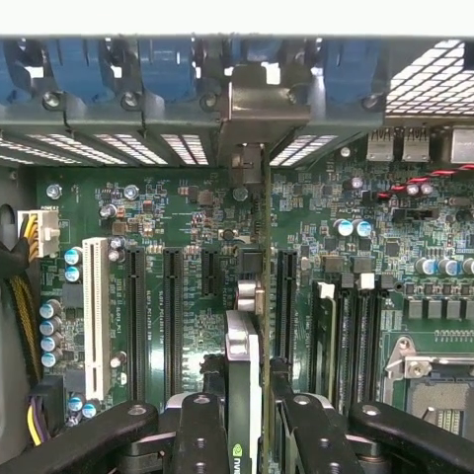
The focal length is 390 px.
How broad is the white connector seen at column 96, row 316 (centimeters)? I'd estimate 1.3 cm.
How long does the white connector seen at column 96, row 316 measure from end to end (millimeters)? Somewhere around 87 mm.
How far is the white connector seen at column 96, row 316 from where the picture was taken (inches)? About 8.1 in.
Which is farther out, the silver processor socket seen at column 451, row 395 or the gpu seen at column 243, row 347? The silver processor socket is further away.
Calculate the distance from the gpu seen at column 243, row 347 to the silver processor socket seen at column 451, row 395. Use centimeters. I get 15.8 cm.
